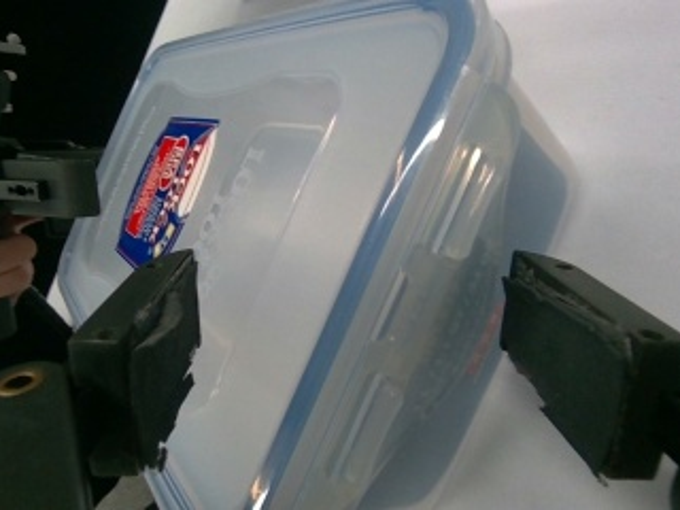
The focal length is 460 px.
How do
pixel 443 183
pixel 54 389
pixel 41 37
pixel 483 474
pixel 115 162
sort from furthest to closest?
pixel 41 37 > pixel 115 162 > pixel 483 474 > pixel 443 183 > pixel 54 389

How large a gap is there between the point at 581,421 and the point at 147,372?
0.068 meters

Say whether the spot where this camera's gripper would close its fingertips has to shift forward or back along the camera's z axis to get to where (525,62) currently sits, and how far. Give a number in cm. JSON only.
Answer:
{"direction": "forward", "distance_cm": 4.0}

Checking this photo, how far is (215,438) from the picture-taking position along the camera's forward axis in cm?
8.8

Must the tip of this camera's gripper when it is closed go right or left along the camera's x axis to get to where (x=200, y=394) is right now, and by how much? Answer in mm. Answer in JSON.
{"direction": "left", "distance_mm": 29}

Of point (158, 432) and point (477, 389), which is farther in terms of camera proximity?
point (477, 389)

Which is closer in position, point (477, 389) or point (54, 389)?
point (54, 389)

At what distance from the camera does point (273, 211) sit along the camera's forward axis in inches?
4.03

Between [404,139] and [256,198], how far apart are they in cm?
4.1

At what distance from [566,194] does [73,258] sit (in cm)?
19.1

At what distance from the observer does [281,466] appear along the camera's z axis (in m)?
0.080

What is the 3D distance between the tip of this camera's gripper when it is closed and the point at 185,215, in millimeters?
52

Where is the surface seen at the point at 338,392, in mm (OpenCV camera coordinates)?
(0, 24, 81)

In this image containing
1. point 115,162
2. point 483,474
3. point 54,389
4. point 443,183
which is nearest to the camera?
point 54,389

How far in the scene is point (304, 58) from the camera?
0.113 meters

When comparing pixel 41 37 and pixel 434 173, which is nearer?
pixel 434 173

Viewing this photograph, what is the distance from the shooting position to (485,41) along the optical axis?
0.081m

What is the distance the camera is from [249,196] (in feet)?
0.363

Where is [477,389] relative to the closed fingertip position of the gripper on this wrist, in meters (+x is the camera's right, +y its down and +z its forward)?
(0.036, 0.031, 0.018)

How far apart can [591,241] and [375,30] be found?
0.253 ft

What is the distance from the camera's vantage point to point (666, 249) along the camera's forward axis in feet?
0.368

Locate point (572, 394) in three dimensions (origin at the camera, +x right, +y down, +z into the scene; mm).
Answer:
(37, 22, 77)

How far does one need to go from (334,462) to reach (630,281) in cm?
8.4

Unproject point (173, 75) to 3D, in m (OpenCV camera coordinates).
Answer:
(-0.066, -0.071, 0.179)

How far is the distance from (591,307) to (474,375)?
6.5 centimetres

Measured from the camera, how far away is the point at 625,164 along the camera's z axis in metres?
0.124

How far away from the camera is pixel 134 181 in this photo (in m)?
0.170
